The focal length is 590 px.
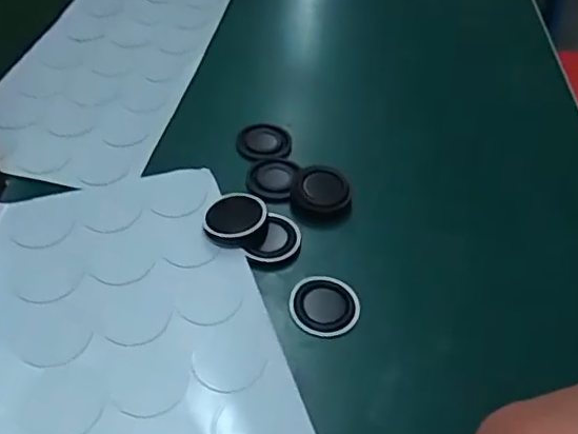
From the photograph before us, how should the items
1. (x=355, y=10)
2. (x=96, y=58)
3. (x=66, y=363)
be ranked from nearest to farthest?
(x=66, y=363) → (x=96, y=58) → (x=355, y=10)

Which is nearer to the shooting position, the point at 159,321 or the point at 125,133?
the point at 159,321

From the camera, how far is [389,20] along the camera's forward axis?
2.490 ft

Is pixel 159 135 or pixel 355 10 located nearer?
pixel 159 135

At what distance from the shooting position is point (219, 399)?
0.292m

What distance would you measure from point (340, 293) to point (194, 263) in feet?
0.286

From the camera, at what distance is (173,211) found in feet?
1.237

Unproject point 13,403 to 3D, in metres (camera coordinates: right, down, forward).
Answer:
(-0.132, 0.089, 0.283)

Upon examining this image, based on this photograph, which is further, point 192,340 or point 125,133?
point 125,133

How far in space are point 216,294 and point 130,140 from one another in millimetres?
146

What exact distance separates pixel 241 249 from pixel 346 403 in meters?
0.110

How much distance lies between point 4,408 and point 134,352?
2.53 inches

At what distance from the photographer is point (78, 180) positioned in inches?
15.41

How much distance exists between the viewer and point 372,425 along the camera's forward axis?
28.5 cm

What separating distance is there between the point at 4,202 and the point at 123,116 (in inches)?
4.32

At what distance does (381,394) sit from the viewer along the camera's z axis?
29.9 centimetres

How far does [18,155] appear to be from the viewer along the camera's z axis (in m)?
0.403

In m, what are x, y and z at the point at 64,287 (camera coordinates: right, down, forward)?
(-0.126, 0.039, 0.333)

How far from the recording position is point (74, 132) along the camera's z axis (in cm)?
42.5

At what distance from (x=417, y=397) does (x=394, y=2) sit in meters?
0.578

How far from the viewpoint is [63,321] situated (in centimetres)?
31.7

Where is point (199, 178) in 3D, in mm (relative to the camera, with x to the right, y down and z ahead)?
(-59, -25, 392)

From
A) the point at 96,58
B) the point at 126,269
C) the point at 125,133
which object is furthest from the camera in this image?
the point at 96,58
